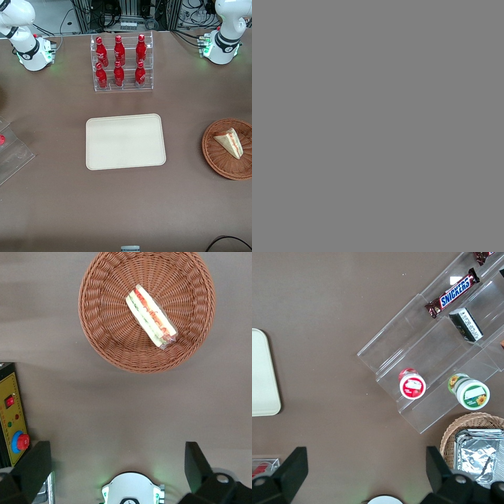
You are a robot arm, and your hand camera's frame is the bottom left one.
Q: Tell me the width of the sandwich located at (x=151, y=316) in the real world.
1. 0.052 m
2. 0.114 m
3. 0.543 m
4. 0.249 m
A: 1
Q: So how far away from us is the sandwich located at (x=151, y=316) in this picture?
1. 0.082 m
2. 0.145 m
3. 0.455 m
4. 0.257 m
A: 3
